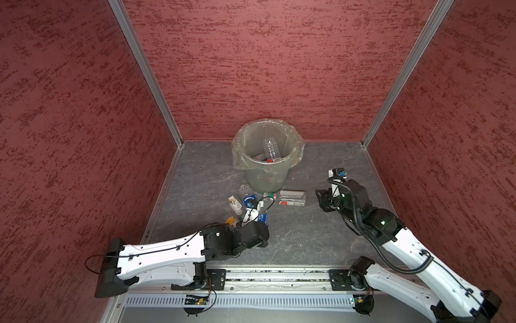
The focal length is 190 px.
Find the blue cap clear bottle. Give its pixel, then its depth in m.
(271, 145), 0.999 m
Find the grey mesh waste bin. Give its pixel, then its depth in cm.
(279, 147), 98.2 cm
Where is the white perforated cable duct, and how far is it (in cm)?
(219, 303), 71.6 cm
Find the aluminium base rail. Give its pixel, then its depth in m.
(244, 281), 0.765 m
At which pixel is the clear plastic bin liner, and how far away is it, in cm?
(278, 147), 98.2 cm
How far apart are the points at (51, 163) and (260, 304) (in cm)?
78.7
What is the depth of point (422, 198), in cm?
83.0
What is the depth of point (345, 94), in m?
1.012
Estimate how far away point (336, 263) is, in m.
0.805
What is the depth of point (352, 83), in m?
0.961
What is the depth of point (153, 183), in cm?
100.8
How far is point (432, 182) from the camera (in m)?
0.781
